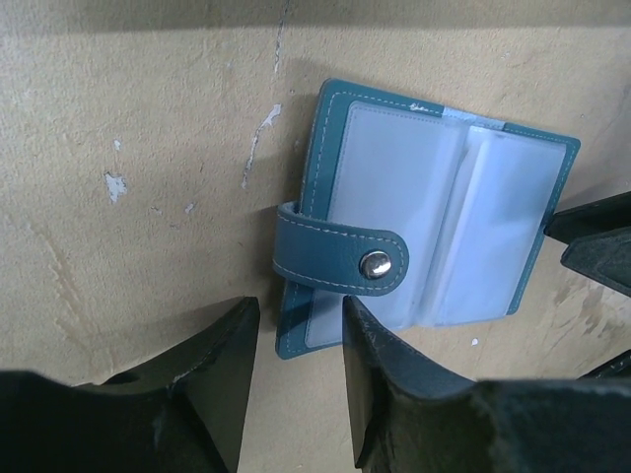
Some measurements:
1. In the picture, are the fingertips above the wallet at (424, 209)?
no
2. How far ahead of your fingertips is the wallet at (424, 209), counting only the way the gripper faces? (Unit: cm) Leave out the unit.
3.4
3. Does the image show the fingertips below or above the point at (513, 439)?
above
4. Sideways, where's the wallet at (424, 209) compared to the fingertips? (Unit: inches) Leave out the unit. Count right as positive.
2.0
